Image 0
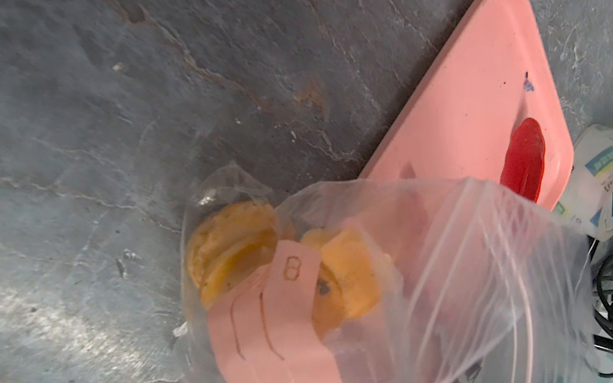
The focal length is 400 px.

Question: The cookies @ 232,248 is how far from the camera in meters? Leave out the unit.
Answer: 0.171

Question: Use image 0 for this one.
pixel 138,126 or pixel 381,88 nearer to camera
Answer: pixel 138,126

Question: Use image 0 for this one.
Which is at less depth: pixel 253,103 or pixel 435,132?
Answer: pixel 253,103

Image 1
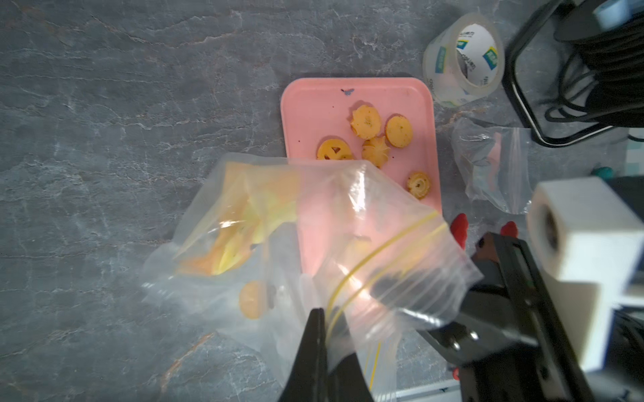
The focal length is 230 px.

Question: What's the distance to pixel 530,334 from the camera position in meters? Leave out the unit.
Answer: 0.119

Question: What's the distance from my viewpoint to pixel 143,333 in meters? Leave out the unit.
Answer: 0.240

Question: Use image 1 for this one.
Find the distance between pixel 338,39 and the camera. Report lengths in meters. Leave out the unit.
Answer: 0.293

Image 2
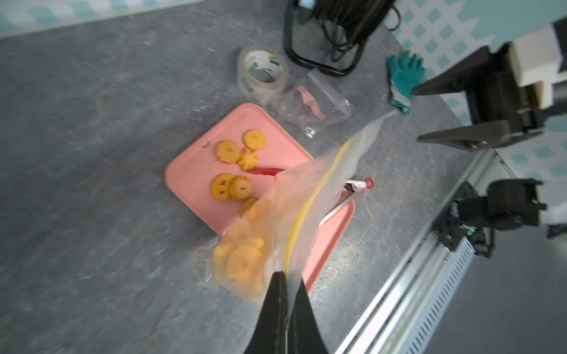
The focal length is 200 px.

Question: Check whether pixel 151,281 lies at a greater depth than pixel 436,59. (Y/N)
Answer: N

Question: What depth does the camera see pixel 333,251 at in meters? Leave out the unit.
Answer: 0.377

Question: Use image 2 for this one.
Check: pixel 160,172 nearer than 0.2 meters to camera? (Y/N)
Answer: N

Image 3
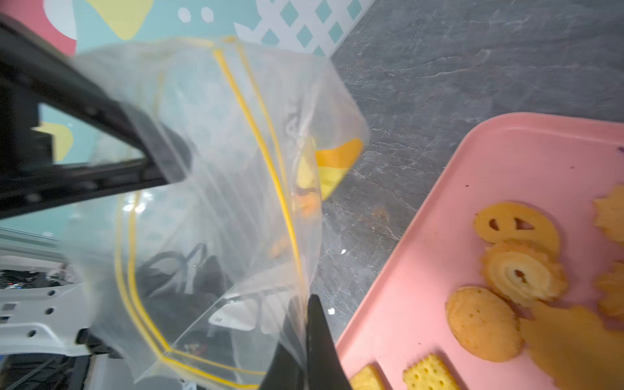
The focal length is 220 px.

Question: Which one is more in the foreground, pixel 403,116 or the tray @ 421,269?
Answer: tray @ 421,269

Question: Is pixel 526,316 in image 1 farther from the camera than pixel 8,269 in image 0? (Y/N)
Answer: N

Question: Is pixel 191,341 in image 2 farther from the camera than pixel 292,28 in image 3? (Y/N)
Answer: N

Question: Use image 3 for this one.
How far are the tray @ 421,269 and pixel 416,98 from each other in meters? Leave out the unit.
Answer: 0.188

